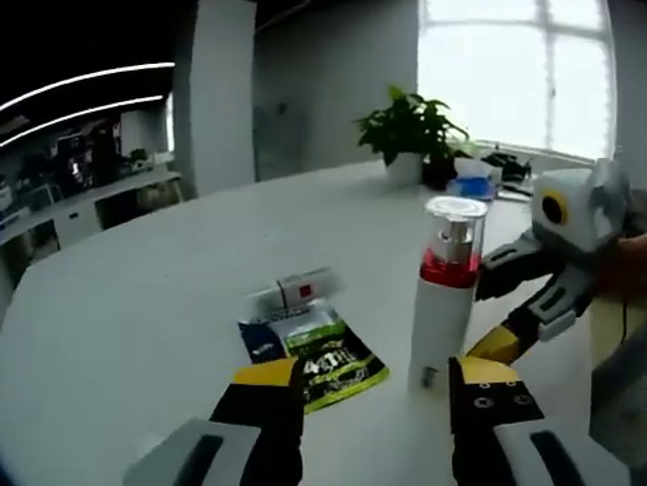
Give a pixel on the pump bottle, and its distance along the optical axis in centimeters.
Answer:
(444, 299), 16.1 centimeters

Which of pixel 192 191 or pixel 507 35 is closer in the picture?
pixel 507 35

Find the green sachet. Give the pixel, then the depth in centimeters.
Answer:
(336,364), 25.3 centimeters

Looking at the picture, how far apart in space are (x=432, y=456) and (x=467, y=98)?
7.990 feet

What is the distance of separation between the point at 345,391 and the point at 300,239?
37.0 cm

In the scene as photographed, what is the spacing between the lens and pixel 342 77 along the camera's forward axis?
97.65 inches

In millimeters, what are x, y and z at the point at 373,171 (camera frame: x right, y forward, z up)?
(233, 1303, 341)

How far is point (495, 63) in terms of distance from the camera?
1600 millimetres

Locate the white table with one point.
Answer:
[116, 352]

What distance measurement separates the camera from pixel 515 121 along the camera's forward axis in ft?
5.517

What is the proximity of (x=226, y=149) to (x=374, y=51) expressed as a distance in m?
1.722

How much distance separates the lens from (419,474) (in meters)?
0.140

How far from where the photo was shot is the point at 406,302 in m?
0.343

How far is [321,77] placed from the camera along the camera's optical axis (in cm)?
262.3

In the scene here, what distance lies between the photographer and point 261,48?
303.8cm

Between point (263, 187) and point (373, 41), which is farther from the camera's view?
point (373, 41)

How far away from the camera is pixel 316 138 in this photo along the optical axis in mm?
2913

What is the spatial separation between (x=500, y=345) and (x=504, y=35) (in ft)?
8.312

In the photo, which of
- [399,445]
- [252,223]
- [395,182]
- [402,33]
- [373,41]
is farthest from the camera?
[373,41]

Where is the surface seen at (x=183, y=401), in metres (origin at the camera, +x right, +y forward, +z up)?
(-0.141, 0.214, -0.148)
